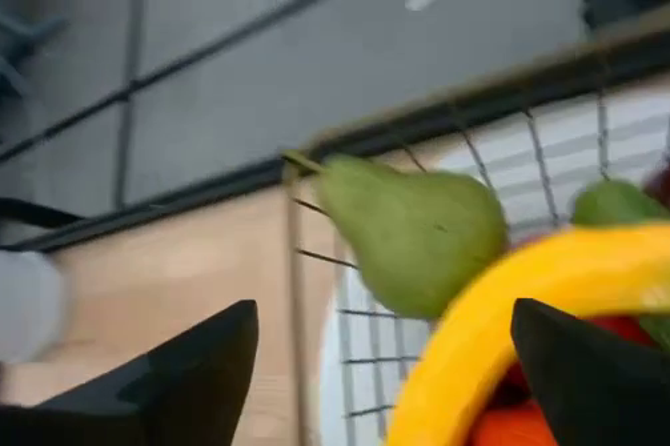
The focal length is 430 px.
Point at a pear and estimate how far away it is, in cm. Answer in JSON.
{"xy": [418, 221], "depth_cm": 18.3}
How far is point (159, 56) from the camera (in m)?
1.997
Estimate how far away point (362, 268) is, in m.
0.205
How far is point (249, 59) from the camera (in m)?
1.685
